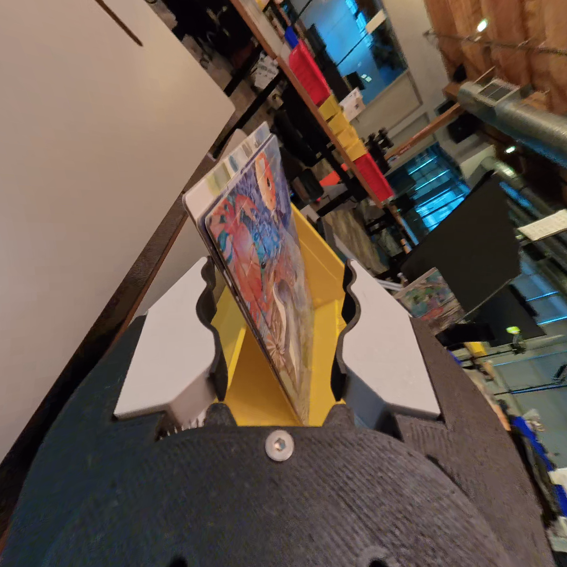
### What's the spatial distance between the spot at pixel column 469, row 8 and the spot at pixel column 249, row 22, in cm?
589.7

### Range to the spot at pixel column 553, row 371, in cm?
497.4

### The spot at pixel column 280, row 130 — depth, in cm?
199.5

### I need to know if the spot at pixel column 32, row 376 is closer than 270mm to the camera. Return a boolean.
true

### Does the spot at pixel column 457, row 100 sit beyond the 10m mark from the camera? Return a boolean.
false

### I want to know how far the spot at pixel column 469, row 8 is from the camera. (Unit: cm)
424.8

